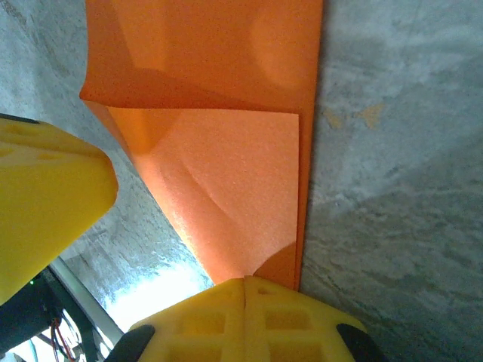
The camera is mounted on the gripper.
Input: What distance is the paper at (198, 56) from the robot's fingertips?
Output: 72 mm.
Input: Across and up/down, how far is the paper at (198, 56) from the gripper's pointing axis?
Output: 13 mm to the left and 68 mm up.
